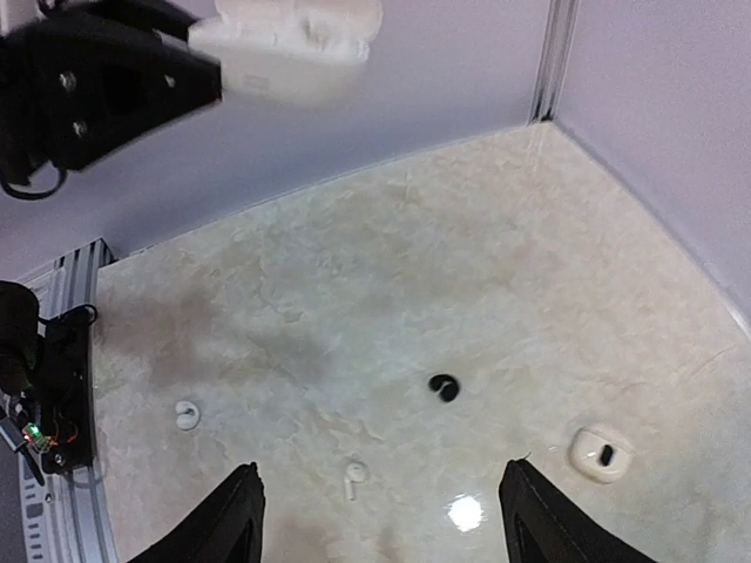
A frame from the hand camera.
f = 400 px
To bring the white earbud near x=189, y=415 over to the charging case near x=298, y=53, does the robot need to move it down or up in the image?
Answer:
up
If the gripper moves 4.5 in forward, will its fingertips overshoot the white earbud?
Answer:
Nope.
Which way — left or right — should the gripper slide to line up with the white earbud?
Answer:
left
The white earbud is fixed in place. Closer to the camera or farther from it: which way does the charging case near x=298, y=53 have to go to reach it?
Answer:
farther
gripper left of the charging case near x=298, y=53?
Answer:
Nope.
